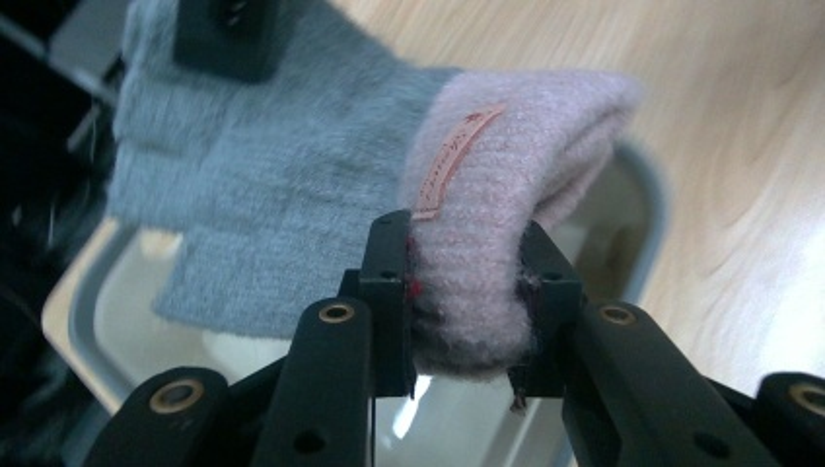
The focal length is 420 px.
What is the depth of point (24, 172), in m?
1.37
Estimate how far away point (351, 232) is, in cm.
13.7
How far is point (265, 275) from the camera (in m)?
0.14
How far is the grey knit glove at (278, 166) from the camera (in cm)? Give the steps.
Real size ≈ 14.5 cm
Edge pixels: (116, 134), (556, 223)
Size in the image = √((556 - 116)² + (223 - 134)²) = 449 px
Depth = focal length × real size / size in the image = 420 × 14.5 / 449 = 13.6 cm
